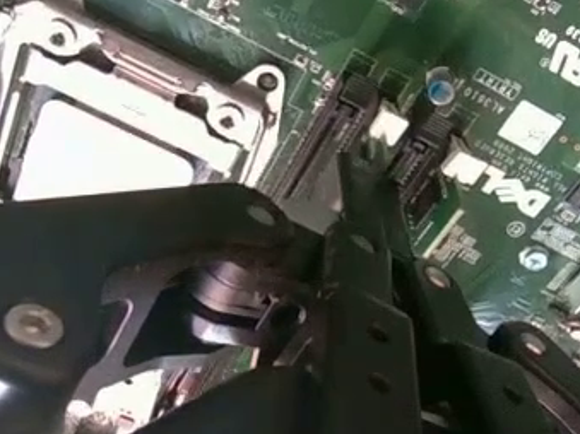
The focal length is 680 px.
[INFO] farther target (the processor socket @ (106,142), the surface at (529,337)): the processor socket @ (106,142)
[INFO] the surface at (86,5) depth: 171 millimetres
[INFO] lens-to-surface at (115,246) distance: 91 millimetres
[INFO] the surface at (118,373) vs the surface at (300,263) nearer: the surface at (118,373)
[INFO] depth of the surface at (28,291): 77 millimetres
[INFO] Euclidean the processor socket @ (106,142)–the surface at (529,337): 118 millimetres
